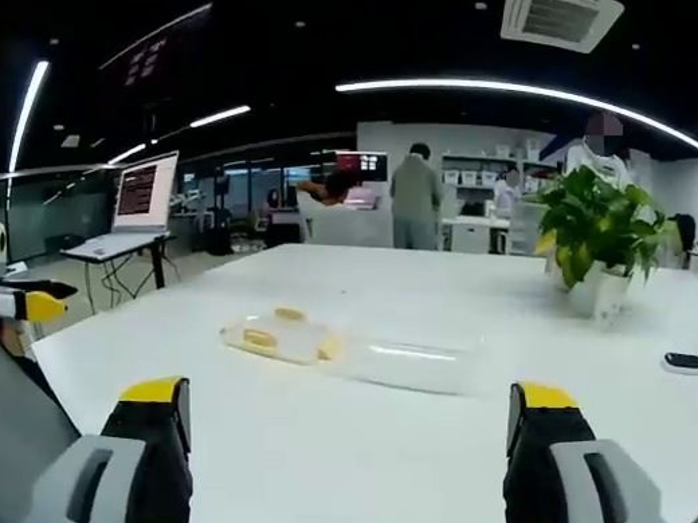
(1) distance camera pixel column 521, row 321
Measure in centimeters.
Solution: ~48.3 cm
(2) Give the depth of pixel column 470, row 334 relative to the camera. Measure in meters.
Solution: ~0.450 m
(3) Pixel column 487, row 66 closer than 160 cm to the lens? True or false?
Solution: false
